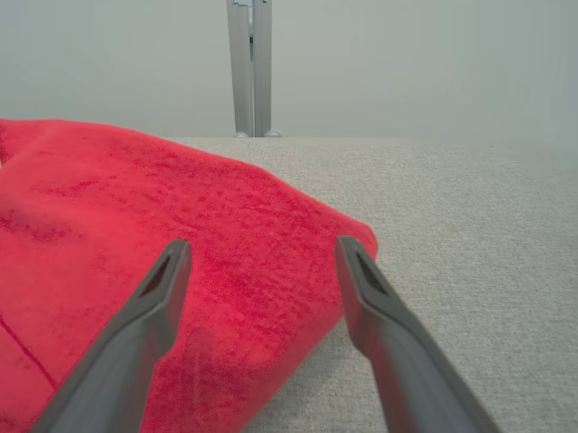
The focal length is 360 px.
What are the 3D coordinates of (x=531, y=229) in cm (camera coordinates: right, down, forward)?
(17.8, 1.0, 28.2)

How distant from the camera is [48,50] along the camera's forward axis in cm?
62.4

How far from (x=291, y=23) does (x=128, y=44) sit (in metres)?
0.299

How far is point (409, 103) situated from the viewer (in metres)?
0.723

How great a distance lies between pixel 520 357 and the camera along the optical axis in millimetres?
193

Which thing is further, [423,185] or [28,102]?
[28,102]

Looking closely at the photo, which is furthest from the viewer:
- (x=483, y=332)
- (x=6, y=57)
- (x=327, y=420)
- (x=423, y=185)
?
(x=6, y=57)

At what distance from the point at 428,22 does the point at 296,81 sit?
243mm

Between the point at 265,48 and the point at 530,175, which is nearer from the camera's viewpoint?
the point at 530,175

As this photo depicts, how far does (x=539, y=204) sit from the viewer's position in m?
0.311

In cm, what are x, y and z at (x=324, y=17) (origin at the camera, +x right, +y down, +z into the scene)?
(6.1, -34.4, 63.1)

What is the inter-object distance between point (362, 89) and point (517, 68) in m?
0.278

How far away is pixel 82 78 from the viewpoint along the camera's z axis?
65.7cm

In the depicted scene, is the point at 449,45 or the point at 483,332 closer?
the point at 483,332

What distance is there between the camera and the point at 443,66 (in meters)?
0.685

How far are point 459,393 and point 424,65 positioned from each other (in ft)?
2.376

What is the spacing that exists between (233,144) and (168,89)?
1.225ft

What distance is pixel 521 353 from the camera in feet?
0.639

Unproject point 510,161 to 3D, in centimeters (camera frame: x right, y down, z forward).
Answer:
(22.0, -5.5, 38.1)

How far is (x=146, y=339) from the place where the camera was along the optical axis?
0.073m

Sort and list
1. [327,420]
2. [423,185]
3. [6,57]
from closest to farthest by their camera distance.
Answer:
[327,420], [423,185], [6,57]

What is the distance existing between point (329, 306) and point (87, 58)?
71.3 centimetres

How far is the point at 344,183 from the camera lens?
321mm
